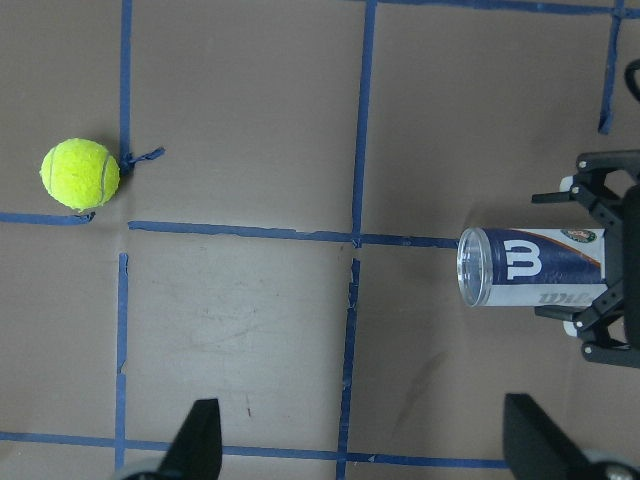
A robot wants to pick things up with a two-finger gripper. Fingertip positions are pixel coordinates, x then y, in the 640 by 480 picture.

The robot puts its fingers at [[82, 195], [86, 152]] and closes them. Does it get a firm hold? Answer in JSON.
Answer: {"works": false, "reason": "too_narrow"}

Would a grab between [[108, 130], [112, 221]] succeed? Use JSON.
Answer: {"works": false, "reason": "slips"}

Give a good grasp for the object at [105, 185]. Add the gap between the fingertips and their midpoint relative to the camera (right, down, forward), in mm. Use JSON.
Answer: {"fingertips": [[83, 218], [86, 128]], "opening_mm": 85, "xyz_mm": [-226, -64, 440]}

